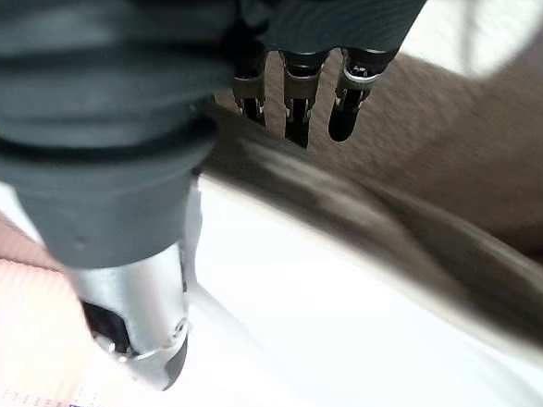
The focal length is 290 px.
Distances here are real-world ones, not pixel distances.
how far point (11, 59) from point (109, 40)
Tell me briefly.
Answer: About 0.8 in apart.
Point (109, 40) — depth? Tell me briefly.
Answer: Somewhere near 2.2 in.
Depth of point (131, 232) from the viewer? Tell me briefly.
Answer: Roughly 3.2 in.
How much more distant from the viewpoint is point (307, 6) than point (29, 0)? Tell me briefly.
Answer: by 1.2 in
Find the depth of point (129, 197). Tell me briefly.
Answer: Around 3.0 in.
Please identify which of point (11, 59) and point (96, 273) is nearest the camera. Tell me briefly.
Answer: Point (11, 59).
